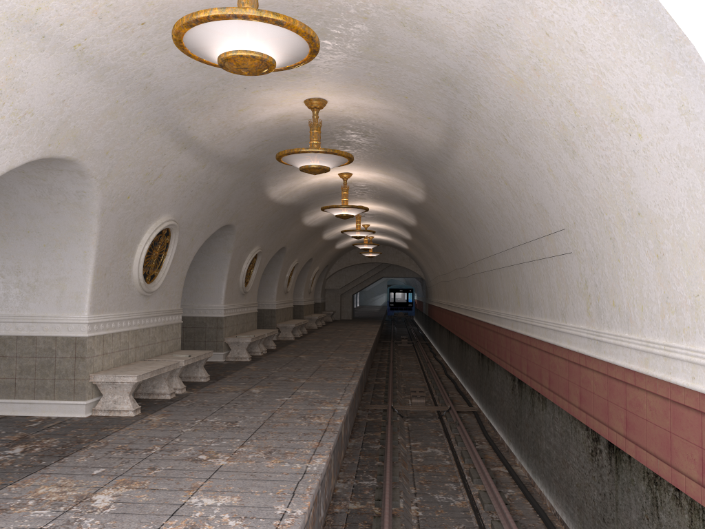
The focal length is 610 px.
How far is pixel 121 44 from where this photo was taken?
521 cm

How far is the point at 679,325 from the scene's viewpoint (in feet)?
12.9

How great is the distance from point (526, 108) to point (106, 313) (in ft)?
19.0

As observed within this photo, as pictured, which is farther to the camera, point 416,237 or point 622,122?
point 416,237

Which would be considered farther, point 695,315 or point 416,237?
point 416,237

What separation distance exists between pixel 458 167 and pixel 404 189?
455 centimetres

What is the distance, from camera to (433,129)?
7.71 m

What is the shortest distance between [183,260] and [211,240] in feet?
8.19

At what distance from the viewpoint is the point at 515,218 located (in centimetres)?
769

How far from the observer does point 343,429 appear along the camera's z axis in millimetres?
7527

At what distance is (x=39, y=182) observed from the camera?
6.78 meters

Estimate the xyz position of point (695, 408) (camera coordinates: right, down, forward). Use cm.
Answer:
(210, 88, 374)

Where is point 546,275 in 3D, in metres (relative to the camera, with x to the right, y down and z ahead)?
(2.26, 0.13, 7.10)

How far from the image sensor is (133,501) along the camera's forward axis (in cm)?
449

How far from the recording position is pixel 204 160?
341 inches

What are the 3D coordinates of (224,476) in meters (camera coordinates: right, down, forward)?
(-1.07, 1.77, 5.11)

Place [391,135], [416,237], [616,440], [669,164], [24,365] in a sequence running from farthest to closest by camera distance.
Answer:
[416,237]
[391,135]
[24,365]
[616,440]
[669,164]

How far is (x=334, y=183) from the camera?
1376 centimetres

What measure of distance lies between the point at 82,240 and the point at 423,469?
5841 mm

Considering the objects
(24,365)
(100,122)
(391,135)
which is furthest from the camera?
(391,135)

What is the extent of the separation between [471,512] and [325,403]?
7.77 ft

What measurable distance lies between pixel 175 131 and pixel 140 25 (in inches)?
90.7

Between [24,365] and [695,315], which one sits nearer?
[695,315]
